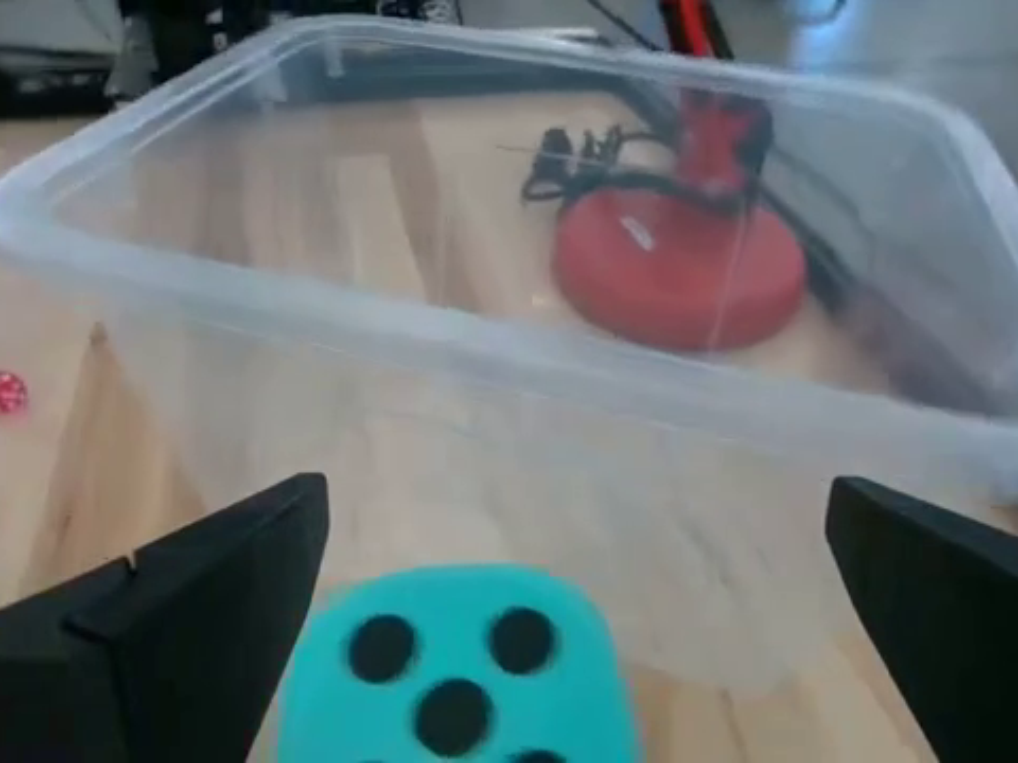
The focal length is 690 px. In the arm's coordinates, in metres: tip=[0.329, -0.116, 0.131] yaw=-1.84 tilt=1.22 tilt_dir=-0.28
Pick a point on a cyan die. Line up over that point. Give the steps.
Cyan die: at (452, 670)
Spot straight below the gripper: (556, 691)
Gap right in the image ≈ -0.023 m
Gap up in the image ≈ 0.004 m
Image right, in the arm's axes = (cos(yaw), sin(yaw)) = (cos(-1.84), sin(-1.84)) = (-0.266, -0.964)
Image up, in the arm's axes = (-sin(yaw), cos(yaw)) = (0.964, -0.266)
Move = gap right * image right + gap up * image up = -0.023 * (-0.266, -0.964) + 0.004 * (0.964, -0.266) = (0.010, 0.021) m
Goal = tip + move = (0.329, -0.116) + (0.010, 0.021) = (0.339, -0.095) m
Length of the move = sqrt(0.010^2 + 0.021^2) = 0.023 m
Lined up already (within 0.02 m)? 0.023 >= 0.02, so no
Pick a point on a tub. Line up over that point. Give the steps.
Tub: at (539, 361)
Spot straight below the gripper: (556, 691)
Gap right in the image ≈ -0.007 m
Gap up in the image ≈ 0.031 m
Image right, in the arm's axes = (cos(yaw), sin(yaw)) = (cos(-1.84), sin(-1.84)) = (-0.266, -0.964)
Image up, in the arm's axes = (-sin(yaw), cos(yaw)) = (0.964, -0.266)
Move = gap right * image right + gap up * image up = -0.007 * (-0.266, -0.964) + 0.031 * (0.964, -0.266) = (0.032, -0.001) m
Goal = tip + move = (0.329, -0.116) + (0.032, -0.001) = (0.361, -0.117) m
Length of the move = sqrt(0.032^2 + (-0.001)^2) = 0.032 m
Lined up already (within 0.02 m)? 0.032 >= 0.02, so no
